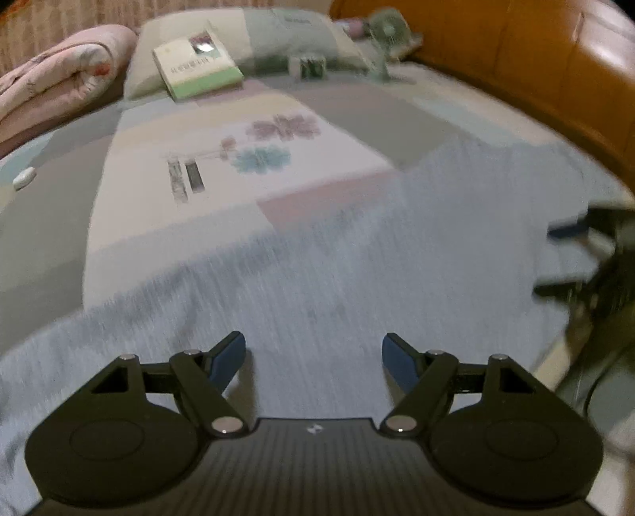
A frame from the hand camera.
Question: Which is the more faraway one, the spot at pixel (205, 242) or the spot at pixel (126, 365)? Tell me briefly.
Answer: The more distant is the spot at pixel (205, 242).

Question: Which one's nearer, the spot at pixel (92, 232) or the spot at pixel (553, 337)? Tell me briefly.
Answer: The spot at pixel (553, 337) is in front.

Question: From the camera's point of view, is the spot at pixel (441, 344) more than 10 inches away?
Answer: No

